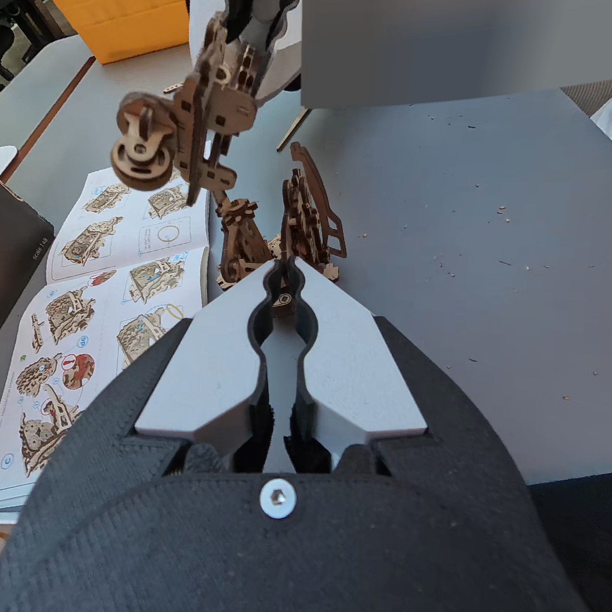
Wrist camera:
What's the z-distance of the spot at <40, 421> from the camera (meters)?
Roughly 0.177 meters.

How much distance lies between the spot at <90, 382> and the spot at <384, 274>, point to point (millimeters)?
Roughly 197 millimeters.

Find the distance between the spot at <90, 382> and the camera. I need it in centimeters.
Roughly 18.2 centimeters.

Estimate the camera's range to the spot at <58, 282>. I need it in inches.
Roughly 9.3 inches.

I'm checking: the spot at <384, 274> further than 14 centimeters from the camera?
Yes.

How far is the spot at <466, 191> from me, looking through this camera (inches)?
Roughly 8.8 inches.

